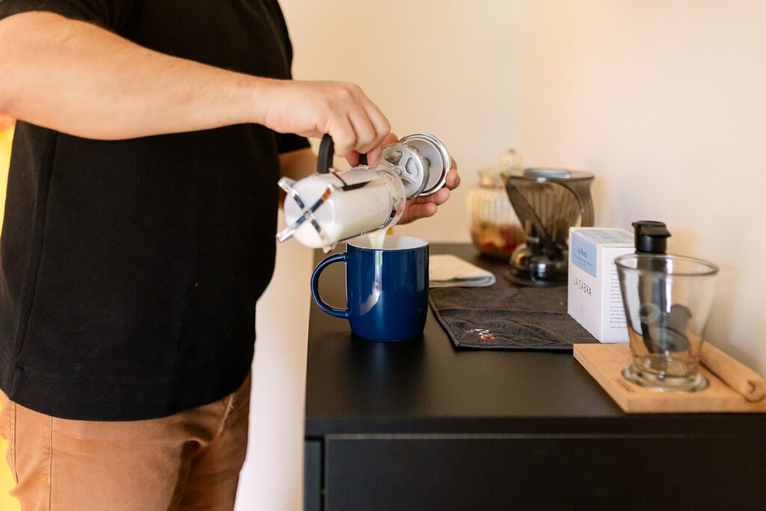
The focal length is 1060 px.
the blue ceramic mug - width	12.4 centimetres
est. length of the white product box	12.3 centimetres
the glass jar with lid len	15.9 centimetres
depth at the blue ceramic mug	112.1 centimetres
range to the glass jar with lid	160.1 centimetres
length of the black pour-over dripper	15.6 centimetres
